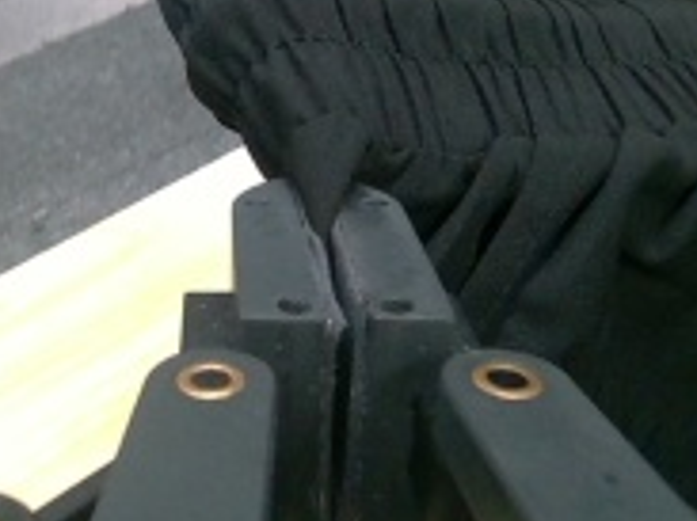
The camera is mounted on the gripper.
camera proximity the gathered elastic waistband at (481,32) vs the point at (81,108) ... the gathered elastic waistband at (481,32)
closer to camera (the point at (146,9) vs the point at (546,385)) ... the point at (546,385)
dist the point at (298,344) to the gathered elastic waistband at (481,32) ... 0.102 meters
camera depth of the point at (634,161) ... 0.156 meters
the point at (352,420) depth from viewpoint ... 0.087 meters
estimated depth of the point at (298,344) ... 0.083 meters
